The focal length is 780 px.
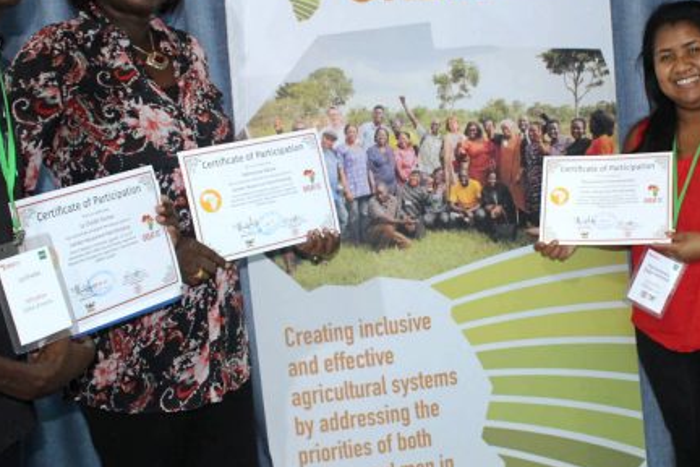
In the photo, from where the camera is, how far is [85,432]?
315cm

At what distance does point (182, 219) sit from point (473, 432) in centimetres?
125

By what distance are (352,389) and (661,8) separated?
1.61 meters

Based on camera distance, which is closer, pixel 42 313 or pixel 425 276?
pixel 42 313

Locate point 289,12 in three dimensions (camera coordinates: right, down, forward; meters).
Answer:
(-0.20, -0.73, 2.56)

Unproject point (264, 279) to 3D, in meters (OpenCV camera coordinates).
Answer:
(-0.28, 0.15, 2.67)

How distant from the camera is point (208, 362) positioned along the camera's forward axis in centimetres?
215

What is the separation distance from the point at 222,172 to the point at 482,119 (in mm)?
965

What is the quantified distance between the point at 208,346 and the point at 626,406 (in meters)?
1.51

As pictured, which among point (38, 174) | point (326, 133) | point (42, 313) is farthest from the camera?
point (326, 133)

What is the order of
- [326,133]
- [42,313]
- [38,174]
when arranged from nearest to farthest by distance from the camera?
[42,313]
[38,174]
[326,133]

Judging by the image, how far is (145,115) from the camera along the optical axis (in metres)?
2.07

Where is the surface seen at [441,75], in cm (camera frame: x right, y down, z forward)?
(31, -54, 261)

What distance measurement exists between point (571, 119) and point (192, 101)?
1286 mm

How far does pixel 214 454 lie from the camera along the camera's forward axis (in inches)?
88.8

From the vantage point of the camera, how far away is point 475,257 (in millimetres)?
2676

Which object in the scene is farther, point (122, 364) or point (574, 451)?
point (574, 451)

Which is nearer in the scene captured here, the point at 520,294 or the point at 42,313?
the point at 42,313

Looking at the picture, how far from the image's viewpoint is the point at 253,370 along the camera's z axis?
10.3ft

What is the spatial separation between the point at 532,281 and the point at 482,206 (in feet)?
1.04

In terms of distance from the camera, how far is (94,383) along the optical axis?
2.10 meters

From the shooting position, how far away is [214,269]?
2.14 metres

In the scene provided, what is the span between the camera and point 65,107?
2.01 metres
